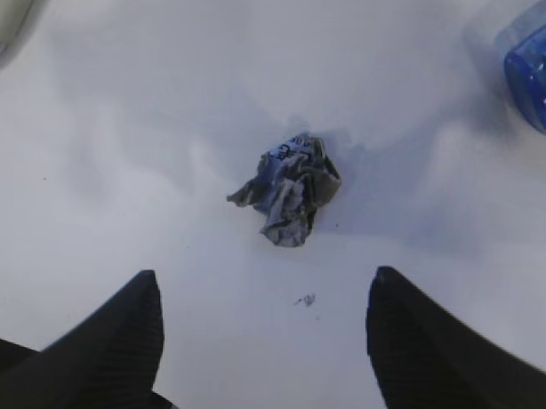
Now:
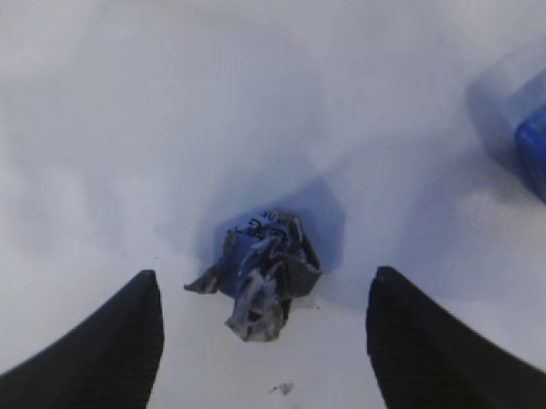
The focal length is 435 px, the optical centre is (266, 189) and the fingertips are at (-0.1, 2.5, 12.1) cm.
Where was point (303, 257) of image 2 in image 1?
[326, 170]
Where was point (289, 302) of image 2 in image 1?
[313, 214]
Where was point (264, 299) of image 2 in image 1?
[294, 198]
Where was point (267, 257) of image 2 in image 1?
[296, 170]
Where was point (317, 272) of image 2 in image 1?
[338, 181]
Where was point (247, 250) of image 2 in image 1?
[279, 166]
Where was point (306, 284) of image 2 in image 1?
[328, 192]
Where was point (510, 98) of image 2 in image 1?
[500, 35]
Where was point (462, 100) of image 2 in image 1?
[459, 39]
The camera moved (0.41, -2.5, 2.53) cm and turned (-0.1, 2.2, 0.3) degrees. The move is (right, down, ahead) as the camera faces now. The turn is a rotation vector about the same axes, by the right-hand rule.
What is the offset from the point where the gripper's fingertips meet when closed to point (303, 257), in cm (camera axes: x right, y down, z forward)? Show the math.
Match in image 1: (326, 170)
Lens distortion: small
With the camera's turn undone = (326, 170) rotated by (0.1, -2.2, -0.3) degrees = (309, 169)
Shift in y = 169 - 257 = -88 px
Pixels from centre = 169 - 189 = -20 px
Depth = (focal length × move down - pixels from centre × move ahead) / shift = (435 × (-2.5) - (-20) × 2.53) / (-88) = (-1087.5 - (-50.6)) / (-88) = -1036.9 / (-88) = 11.8 cm
Right of the camera = (x - centre x) × depth / focal length = (303 - 266) × 11.8 / 435 = 1.0 cm
Down from the camera = (y - centre y) × depth / focal length = (257 - 189) × 11.8 / 435 = 1.8 cm
Offset = (right, down, depth) - fingertips = (1.0, 1.8, 11.8) - (-0.1, 2.5, 12.1) = (1.1, -0.7, -0.3) cm
If I closed now, would that point be between the fingertips? yes
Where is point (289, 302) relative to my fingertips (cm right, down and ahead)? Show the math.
Match in image 1: (313, 214)
Lens distortion: small
With the camera's turn undone = (313, 214) rotated by (0.1, -2.2, -0.3) degrees = (296, 213)
Shift in y = 213 - 302 = -89 px
Pixels from centre = 213 - 189 = 24 px
Depth = (focal length × move down - pixels from centre × move ahead) / shift = (435 × (-2.5) - 24 × 2.53) / (-89) = (-1087.5 - 60.72) / (-89) = -1148.22 / (-89) = 12.9 cm
Right of the camera = (x - centre x) × depth / focal length = (289 - 266) × 12.9 / 435 = 0.7 cm
Down from the camera = (y - centre y) × depth / focal length = (302 - 189) × 12.9 / 435 = 3.4 cm
Offset = (right, down, depth) - fingertips = (0.7, 3.4, 12.9) - (-0.1, 2.5, 12.1) = (0.8, 0.9, 0.8) cm
If I closed now, would that point be between the fingertips? maybe
